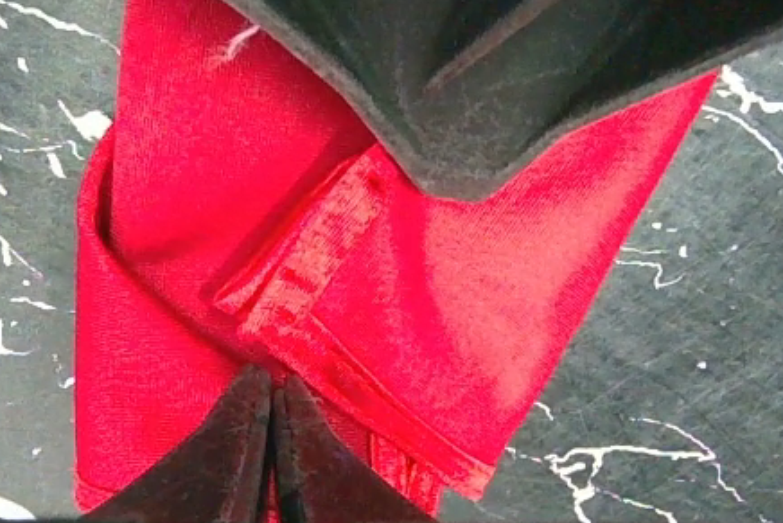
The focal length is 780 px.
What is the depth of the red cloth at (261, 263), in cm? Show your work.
True span ≈ 9.9 cm
Edges: (80, 225), (574, 330)
Span in pixels = sqrt((574 - 80)^2 + (330 - 225)^2) = 505 px
Distance = focal length * true span / span in pixels = 780 * 9.9 / 505 = 15.3 cm
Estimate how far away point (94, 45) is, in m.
0.14
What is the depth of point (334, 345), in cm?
14.9
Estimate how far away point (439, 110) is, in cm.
11.3
